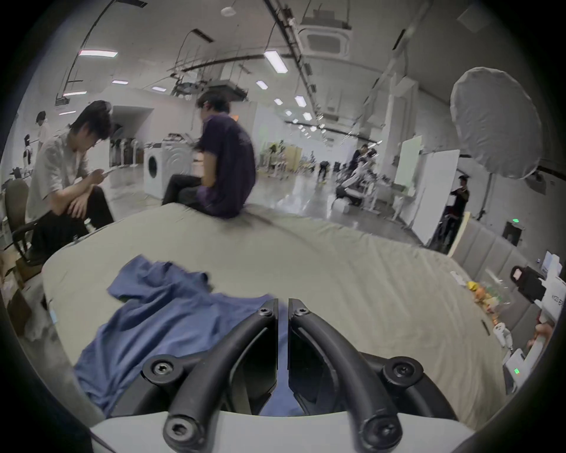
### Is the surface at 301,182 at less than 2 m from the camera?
no

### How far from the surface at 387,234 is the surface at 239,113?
7.0 m

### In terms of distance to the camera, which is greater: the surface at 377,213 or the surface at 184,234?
the surface at 377,213

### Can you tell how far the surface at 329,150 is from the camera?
6.4 m

